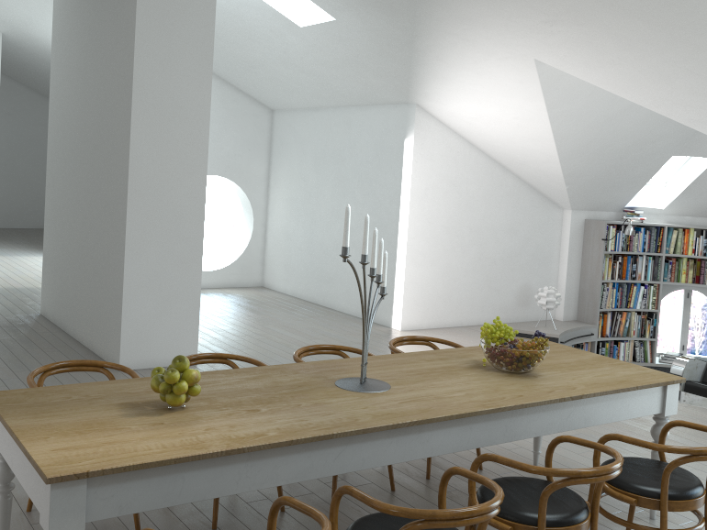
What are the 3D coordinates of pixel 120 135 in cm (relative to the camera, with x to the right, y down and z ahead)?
(-198, -111, 687)

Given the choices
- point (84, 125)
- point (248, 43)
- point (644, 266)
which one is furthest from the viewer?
point (644, 266)

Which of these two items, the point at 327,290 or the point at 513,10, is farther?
the point at 327,290

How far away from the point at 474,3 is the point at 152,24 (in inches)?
104

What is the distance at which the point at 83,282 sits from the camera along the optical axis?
25.4 feet

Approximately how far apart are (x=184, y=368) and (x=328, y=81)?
685cm

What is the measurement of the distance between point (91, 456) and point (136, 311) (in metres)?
4.28

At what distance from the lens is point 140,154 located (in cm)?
674

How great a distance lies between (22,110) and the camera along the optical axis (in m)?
18.3

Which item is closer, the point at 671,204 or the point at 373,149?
the point at 373,149

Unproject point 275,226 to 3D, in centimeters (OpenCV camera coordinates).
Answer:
(-113, -57, 1182)

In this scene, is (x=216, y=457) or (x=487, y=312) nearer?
(x=216, y=457)

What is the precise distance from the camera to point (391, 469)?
15.4 ft

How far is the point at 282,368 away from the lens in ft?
13.4

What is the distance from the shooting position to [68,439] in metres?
2.89

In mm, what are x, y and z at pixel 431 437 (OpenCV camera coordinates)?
(329, 732, 3497)

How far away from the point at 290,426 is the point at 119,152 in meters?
4.39

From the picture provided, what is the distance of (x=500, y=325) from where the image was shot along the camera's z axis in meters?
4.36

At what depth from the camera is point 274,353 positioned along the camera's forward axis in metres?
7.91

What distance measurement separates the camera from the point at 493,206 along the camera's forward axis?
1002cm

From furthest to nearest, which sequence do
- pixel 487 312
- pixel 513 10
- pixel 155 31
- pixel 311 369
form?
pixel 487 312 > pixel 155 31 > pixel 513 10 > pixel 311 369

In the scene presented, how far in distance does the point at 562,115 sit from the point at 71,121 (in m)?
4.91

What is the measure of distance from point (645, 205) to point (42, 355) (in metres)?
7.81
